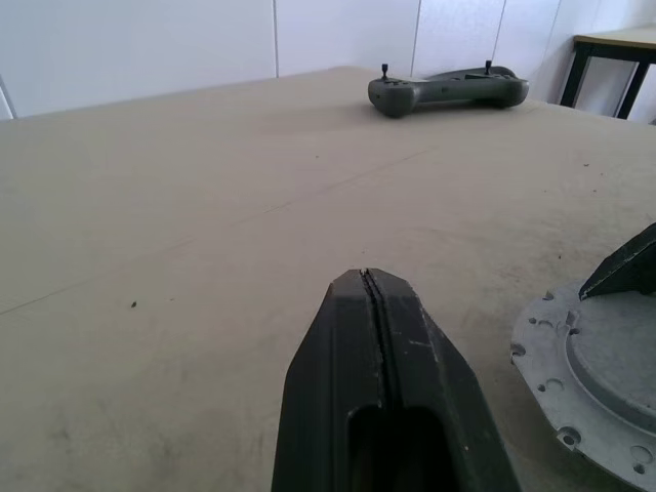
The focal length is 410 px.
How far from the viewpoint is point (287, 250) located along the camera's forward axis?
238 mm

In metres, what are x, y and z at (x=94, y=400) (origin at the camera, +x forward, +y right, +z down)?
(0.150, -0.089, 0.058)

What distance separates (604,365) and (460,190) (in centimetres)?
19.5

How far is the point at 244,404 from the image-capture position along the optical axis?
0.492 ft

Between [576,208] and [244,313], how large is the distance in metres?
0.25

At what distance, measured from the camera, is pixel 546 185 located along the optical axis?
324 millimetres

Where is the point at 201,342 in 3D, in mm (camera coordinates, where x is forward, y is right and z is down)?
(176, -56, 42)

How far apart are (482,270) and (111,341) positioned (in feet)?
0.63

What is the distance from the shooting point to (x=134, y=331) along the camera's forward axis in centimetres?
18.1

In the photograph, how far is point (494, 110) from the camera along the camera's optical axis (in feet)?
1.72

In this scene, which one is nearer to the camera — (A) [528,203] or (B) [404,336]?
(B) [404,336]

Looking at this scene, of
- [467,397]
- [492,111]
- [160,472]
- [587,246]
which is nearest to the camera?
[467,397]

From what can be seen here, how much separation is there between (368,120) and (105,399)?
15.88 inches

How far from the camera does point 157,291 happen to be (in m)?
0.20

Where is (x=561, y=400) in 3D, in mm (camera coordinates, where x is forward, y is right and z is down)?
(135, 79, 52)

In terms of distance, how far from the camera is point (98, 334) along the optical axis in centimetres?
17.9

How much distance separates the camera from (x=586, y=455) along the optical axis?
12.0 centimetres

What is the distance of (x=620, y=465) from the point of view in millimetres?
117

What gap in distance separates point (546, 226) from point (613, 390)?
162 mm

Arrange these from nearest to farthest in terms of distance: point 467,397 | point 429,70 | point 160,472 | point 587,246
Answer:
point 467,397 < point 160,472 < point 587,246 < point 429,70

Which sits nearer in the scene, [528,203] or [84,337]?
[84,337]

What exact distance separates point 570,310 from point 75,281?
9.41 inches

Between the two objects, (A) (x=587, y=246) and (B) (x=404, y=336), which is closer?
(B) (x=404, y=336)
